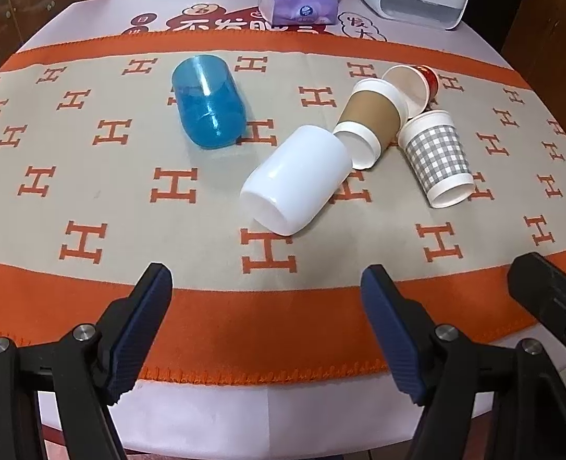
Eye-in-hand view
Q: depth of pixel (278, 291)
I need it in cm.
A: Along the camera's viewing axis, pixel (278, 291) is 26.2 cm out.
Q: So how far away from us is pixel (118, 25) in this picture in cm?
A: Pixel (118, 25) sits 47.9 cm from the camera.
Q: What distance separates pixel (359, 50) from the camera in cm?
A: In camera coordinates, pixel (359, 50) has a depth of 48.2 cm.
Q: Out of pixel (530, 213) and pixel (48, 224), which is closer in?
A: Between pixel (48, 224) and pixel (530, 213), the nearer to the camera turns out to be pixel (48, 224).
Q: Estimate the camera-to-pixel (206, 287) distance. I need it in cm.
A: In this image, the depth of pixel (206, 287) is roughly 25.7 cm.
